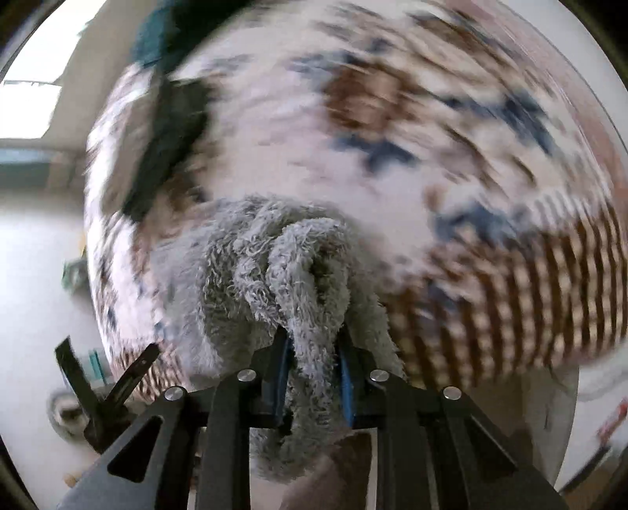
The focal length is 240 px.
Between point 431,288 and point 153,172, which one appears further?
point 153,172

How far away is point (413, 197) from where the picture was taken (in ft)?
0.79

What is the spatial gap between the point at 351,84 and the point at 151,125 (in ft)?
1.10

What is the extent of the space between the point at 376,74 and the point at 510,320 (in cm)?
34.8

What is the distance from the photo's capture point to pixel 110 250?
0.62 metres

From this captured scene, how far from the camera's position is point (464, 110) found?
204 millimetres

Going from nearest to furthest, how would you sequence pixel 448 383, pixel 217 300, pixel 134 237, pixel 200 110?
pixel 217 300 → pixel 448 383 → pixel 200 110 → pixel 134 237

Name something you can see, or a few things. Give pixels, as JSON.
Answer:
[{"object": "light floor", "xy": [35, 274]}, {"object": "grey pants", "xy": [298, 274]}]

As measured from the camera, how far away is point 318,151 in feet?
0.95

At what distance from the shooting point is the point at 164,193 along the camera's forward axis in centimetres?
44.6

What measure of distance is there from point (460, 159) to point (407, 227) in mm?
105

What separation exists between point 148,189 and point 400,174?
0.50 metres

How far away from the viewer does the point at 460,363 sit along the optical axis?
0.21 meters

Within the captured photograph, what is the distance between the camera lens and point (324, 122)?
0.28 m

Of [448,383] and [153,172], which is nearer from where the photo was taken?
[448,383]

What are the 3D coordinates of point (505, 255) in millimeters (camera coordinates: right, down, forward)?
(198, -11, 193)

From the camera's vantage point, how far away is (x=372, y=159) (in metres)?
0.26

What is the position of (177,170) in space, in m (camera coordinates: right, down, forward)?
(-0.289, -0.202, 0.426)
